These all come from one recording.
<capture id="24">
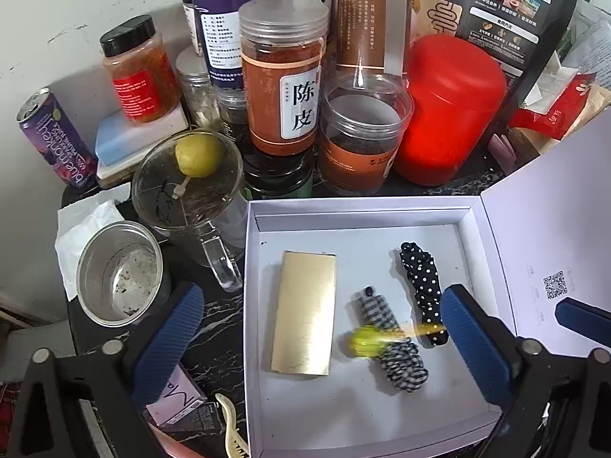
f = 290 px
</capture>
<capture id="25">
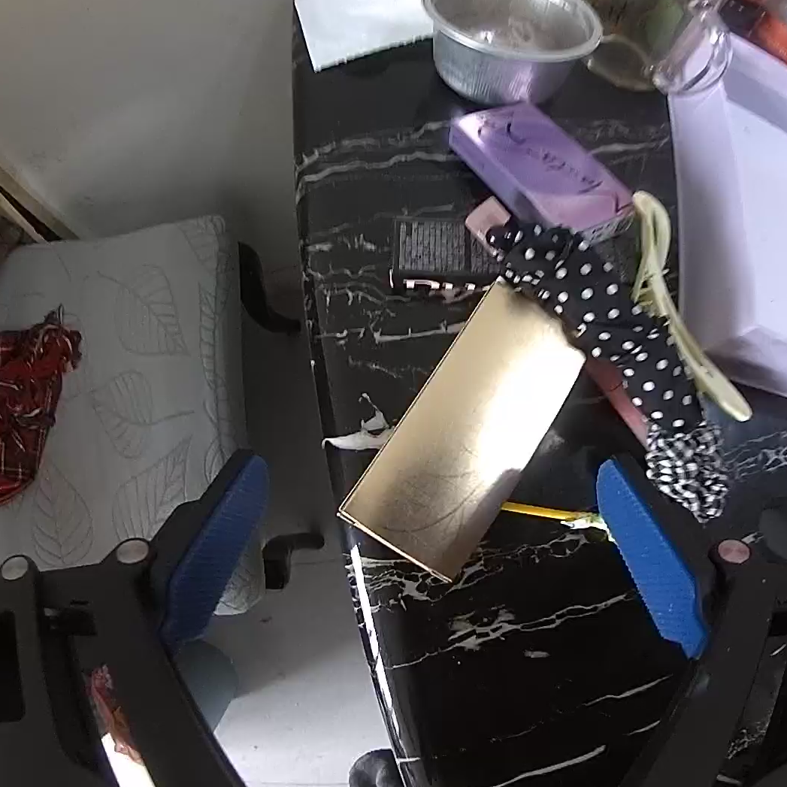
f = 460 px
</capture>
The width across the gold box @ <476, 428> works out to 4.4cm.
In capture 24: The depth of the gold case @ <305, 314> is 21.1cm.
